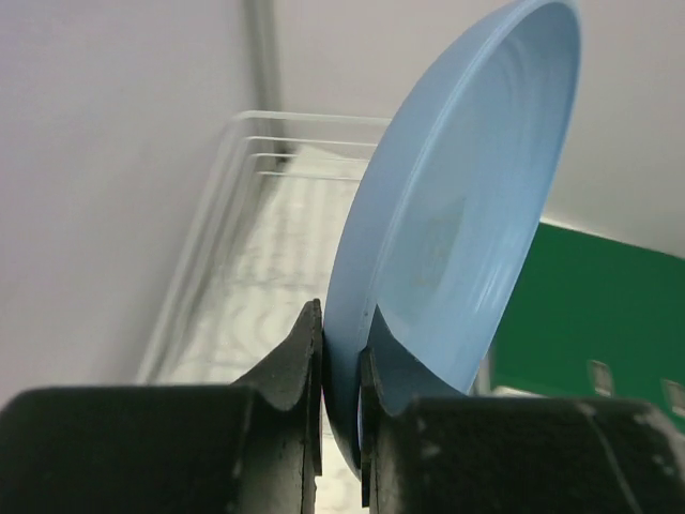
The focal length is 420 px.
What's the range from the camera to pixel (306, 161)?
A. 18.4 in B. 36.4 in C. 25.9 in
C.
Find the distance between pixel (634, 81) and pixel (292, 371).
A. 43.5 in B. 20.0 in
B.
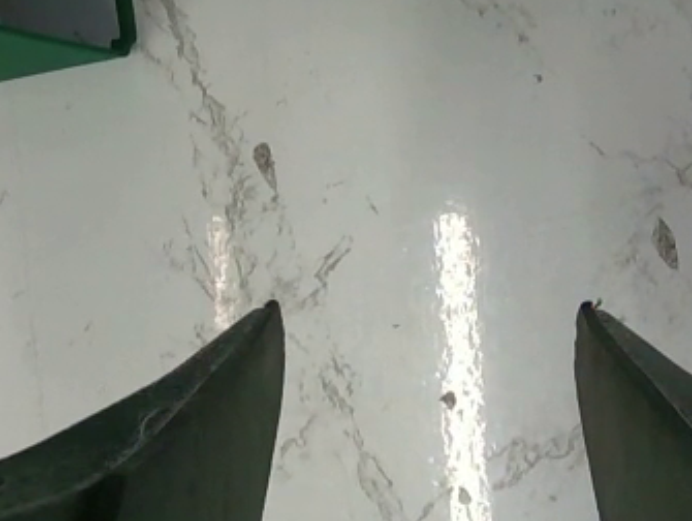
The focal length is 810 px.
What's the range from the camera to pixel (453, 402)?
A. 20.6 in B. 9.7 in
B.
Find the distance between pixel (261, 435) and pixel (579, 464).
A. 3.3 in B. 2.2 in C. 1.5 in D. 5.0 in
D.
